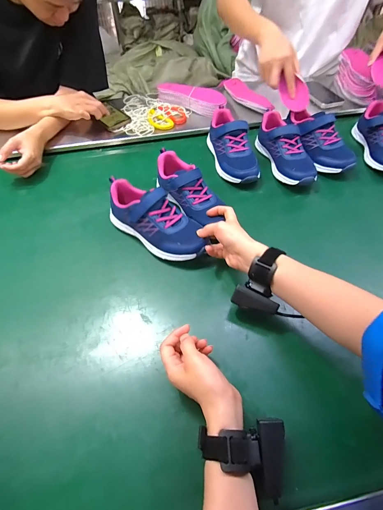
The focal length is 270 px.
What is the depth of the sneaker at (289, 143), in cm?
62.9
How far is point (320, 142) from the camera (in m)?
0.610
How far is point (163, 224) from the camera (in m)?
0.468
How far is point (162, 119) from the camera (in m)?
0.749
